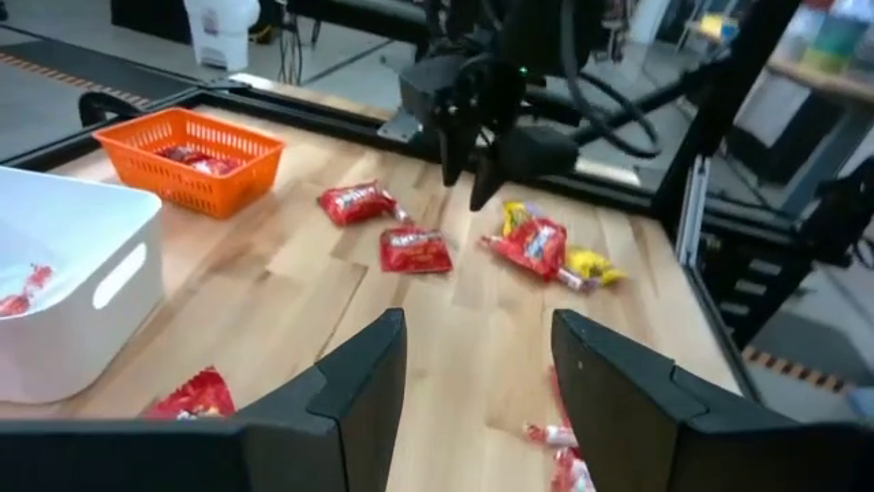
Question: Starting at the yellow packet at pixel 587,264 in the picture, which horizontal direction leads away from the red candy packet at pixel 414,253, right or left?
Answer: right

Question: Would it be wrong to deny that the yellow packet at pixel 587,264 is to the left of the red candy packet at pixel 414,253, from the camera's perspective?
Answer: no

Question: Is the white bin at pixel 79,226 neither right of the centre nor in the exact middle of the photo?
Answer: yes

